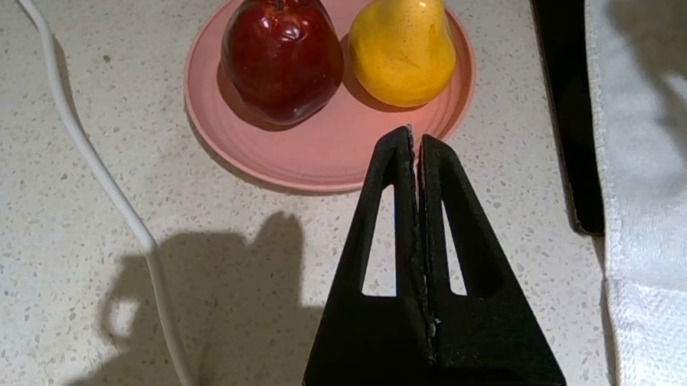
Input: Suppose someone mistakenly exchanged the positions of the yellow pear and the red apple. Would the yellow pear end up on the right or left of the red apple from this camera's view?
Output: Left.
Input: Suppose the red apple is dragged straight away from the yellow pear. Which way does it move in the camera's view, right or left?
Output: Left.
